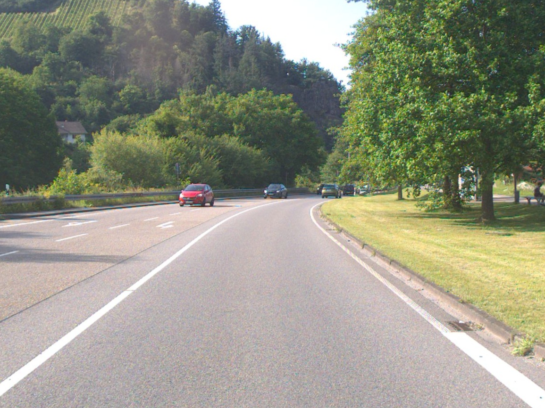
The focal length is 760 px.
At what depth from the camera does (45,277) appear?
1270cm

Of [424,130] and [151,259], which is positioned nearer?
[151,259]

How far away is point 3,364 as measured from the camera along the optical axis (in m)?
6.59

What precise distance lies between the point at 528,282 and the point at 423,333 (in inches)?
159

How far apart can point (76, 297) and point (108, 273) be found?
2.87 meters

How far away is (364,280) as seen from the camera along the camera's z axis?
12.3 m

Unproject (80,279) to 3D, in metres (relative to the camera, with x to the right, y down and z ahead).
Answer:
(-3.12, 1.17, 12.51)

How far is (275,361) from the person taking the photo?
6.81 metres

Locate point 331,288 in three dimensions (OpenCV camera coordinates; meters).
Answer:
(0.88, 1.22, 11.55)

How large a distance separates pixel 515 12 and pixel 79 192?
31.0 m

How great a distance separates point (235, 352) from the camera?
7127 millimetres

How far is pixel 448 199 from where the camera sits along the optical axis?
129 ft

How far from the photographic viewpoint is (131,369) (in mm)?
6559

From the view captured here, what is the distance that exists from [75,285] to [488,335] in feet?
21.0

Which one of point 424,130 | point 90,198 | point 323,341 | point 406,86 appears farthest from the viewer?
point 90,198

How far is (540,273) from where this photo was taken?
12.6 m

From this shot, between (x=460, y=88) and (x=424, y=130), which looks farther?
(x=460, y=88)

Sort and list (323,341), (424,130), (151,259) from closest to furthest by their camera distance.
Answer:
(323,341) → (151,259) → (424,130)

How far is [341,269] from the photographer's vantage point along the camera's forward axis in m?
14.1

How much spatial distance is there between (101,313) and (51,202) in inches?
1330

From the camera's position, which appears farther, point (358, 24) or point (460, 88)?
point (358, 24)

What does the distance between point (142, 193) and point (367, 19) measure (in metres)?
22.9

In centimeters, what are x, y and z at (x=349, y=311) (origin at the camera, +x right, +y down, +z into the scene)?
(97, 128, 957)
